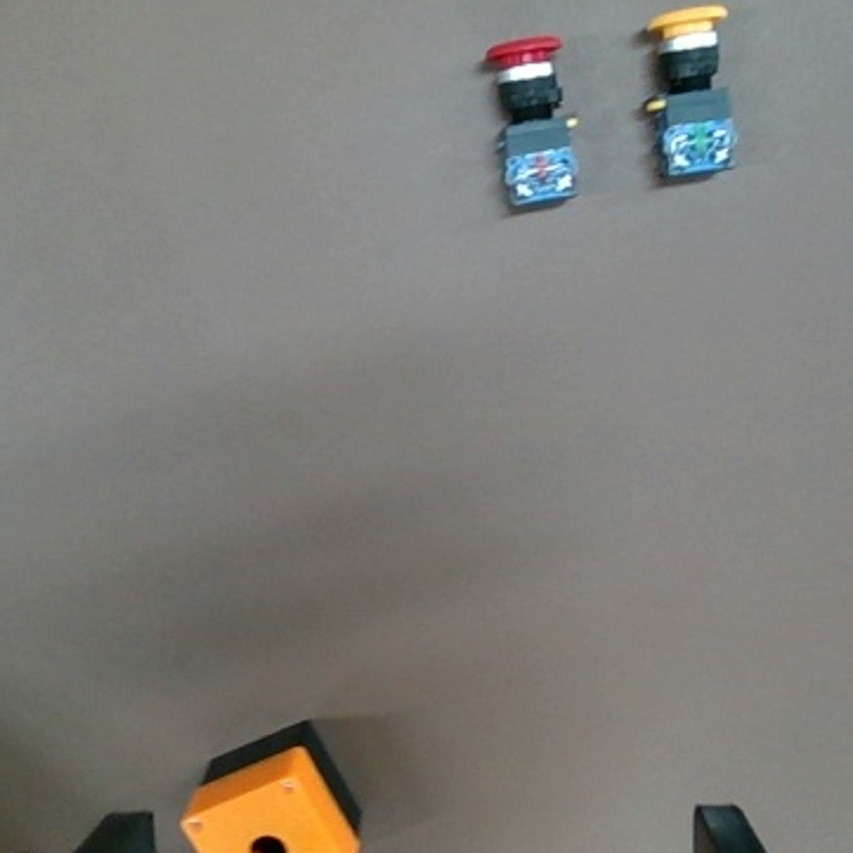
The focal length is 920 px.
Compared with the jaws, the orange box at column 272, row 818 is further to the left in the image.
To reach the red-capped button, the orange box at column 272, row 818 would have to move horizontally in the image, toward the right.
The way the red-capped button must go, vertically in the frame, to land at the orange box at column 272, row 818 is down.
